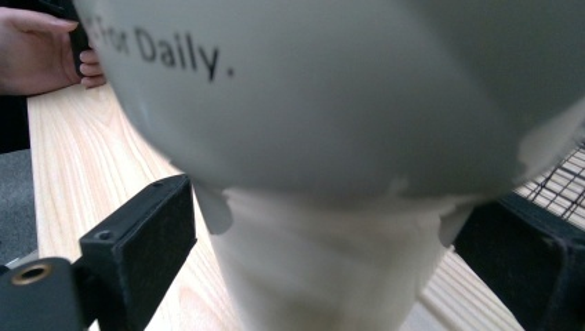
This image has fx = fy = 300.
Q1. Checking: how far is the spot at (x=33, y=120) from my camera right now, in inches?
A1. 12.7

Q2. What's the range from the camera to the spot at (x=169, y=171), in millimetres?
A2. 258

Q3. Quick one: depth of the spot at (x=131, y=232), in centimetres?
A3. 6.1

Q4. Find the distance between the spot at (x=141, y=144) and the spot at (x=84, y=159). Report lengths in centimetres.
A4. 4.9

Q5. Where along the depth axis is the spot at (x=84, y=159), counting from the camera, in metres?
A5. 0.272

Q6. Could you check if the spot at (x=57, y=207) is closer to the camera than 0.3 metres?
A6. yes

